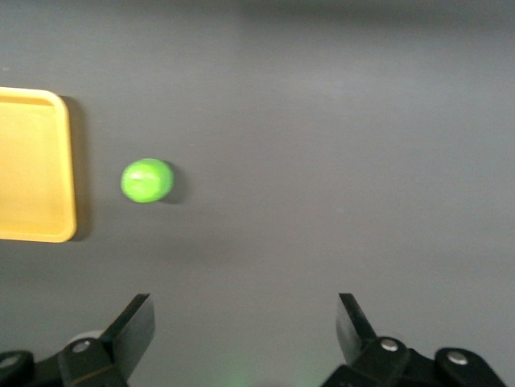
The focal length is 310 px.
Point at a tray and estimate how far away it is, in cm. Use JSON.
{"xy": [36, 175], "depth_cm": 56.5}
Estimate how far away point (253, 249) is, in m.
0.59
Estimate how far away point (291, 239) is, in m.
0.59
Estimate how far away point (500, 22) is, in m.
0.50
